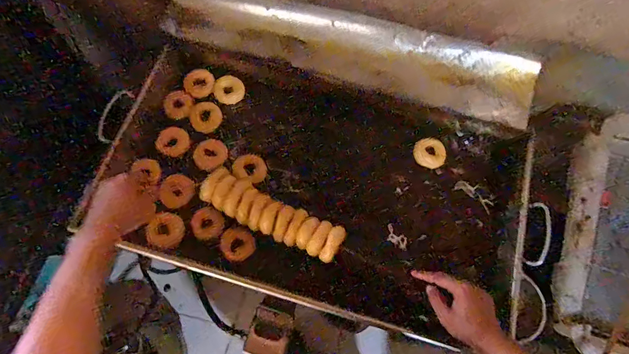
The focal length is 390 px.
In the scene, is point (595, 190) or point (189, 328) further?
point (189, 328)

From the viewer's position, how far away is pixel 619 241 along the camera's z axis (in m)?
0.810

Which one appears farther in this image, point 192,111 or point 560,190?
point 192,111

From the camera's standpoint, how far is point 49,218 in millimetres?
854

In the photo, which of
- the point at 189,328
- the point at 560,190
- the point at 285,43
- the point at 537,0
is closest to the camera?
the point at 537,0

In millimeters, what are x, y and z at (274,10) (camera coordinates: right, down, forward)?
(-89, -373, 857)

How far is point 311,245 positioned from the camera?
733mm

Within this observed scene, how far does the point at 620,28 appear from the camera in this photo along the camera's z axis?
0.695 metres

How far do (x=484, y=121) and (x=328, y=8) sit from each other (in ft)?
1.396

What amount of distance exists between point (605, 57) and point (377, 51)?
1.485ft

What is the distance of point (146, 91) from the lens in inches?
35.06

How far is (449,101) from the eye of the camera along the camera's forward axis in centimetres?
87.3

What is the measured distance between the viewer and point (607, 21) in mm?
696

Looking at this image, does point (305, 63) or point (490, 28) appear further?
point (305, 63)

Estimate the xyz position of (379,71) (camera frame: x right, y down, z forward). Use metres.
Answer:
(0.153, -0.246, 0.897)

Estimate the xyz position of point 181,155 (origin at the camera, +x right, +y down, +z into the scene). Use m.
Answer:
(-0.304, -0.050, 0.883)

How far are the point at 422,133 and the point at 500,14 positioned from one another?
29.0 cm

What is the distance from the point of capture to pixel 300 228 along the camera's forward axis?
75.2 centimetres

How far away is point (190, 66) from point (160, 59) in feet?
0.221

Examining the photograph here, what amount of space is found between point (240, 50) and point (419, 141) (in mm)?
477

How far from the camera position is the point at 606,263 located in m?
0.796

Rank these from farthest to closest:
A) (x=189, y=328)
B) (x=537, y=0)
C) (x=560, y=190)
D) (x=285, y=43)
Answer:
1. (x=189, y=328)
2. (x=285, y=43)
3. (x=560, y=190)
4. (x=537, y=0)

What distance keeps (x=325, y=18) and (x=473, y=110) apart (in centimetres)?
39.0
